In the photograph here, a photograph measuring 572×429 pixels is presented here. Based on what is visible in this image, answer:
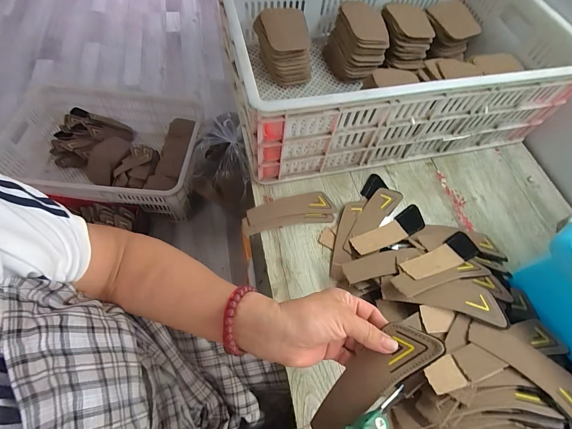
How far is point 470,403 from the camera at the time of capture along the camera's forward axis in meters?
0.35

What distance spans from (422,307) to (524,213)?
0.35 m

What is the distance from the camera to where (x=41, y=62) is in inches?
66.30

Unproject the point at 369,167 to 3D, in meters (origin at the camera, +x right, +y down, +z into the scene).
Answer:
(0.163, -0.092, 0.582)

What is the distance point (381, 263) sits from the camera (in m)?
0.44

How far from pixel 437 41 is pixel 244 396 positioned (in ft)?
2.77

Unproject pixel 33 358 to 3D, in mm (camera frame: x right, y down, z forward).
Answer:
(-149, 84, 176)

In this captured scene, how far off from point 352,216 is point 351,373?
281mm

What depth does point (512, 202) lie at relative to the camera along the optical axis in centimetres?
58.2

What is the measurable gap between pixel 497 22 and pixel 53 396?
985 mm

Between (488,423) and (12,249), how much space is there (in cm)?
50.5

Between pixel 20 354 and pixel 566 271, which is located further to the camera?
pixel 566 271

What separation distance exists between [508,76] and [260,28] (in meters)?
0.47

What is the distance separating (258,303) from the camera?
280mm

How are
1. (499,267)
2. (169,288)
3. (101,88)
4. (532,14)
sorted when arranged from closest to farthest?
(169,288), (499,267), (532,14), (101,88)

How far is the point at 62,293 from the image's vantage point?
23.5 centimetres

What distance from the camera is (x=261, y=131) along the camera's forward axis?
0.42m

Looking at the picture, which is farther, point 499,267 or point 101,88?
point 101,88

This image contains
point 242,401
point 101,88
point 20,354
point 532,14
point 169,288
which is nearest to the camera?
point 20,354

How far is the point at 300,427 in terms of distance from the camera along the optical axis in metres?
0.37

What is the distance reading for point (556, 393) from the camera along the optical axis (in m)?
0.35

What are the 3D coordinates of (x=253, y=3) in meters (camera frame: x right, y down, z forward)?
(-0.074, -0.470, 0.665)

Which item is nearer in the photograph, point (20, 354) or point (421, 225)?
point (20, 354)
